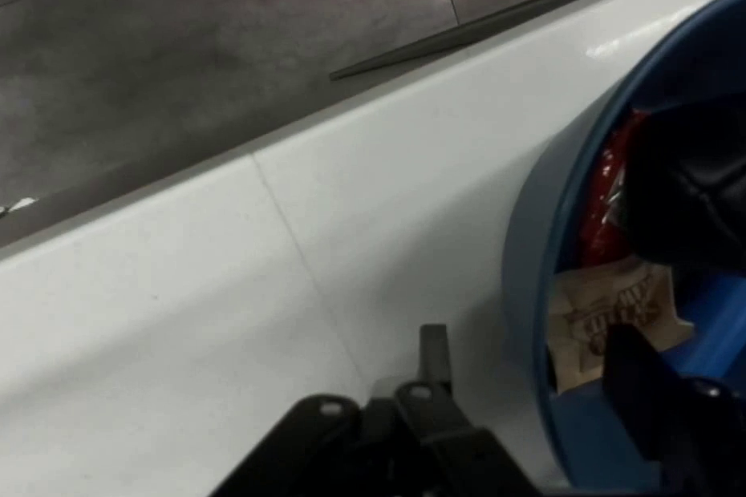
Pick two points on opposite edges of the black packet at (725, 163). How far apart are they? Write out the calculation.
Real size ≈ 5.2 cm
Edge pixels: (711, 266), (736, 94)
Size in the image = √((736 - 711)² + (266 - 94)²) = 174 px
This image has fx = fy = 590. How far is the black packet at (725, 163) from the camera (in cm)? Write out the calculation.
Depth = focal length · real size / size in the image = 590 · 5.2 / 174 = 17.6 cm
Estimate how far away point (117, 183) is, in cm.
89.1
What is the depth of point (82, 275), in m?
0.157
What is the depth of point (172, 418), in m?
0.176
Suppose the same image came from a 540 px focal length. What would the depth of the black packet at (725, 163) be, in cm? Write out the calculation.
Depth = focal length · real size / size in the image = 540 · 5.2 / 174 = 16.1 cm
